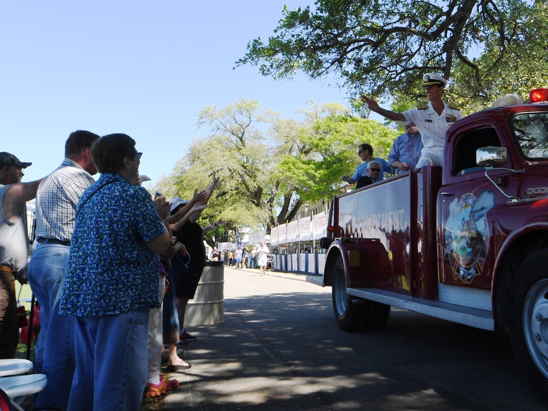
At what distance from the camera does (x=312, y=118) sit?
4772 centimetres

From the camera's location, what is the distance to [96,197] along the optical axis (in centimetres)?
300

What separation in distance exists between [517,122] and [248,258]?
150 feet

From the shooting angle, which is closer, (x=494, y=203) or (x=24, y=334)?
(x=494, y=203)

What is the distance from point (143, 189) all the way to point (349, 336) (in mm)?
4817

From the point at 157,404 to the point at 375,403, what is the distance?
171 cm

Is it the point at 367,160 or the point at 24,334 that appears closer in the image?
the point at 24,334

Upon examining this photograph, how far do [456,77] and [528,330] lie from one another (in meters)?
12.1

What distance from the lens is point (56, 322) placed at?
12.3 ft

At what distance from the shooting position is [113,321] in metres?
2.89

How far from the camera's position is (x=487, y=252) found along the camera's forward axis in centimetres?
452

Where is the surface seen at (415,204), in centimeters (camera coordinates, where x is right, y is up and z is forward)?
(151, 2, 583)

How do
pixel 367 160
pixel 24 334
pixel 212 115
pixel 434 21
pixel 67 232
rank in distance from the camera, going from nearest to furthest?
pixel 67 232
pixel 24 334
pixel 367 160
pixel 434 21
pixel 212 115

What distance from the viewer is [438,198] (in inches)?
213

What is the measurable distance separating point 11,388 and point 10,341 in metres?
2.04

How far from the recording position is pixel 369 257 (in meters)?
7.10

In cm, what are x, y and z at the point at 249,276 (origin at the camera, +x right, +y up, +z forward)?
(-128, -368, 2861)

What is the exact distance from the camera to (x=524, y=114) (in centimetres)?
483

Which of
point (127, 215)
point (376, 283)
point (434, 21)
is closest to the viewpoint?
point (127, 215)

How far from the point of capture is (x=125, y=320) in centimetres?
289

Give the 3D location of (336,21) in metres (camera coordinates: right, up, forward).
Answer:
(1.35, 3.99, 11.87)

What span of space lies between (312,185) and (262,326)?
3155 cm

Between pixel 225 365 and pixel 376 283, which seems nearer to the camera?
pixel 225 365
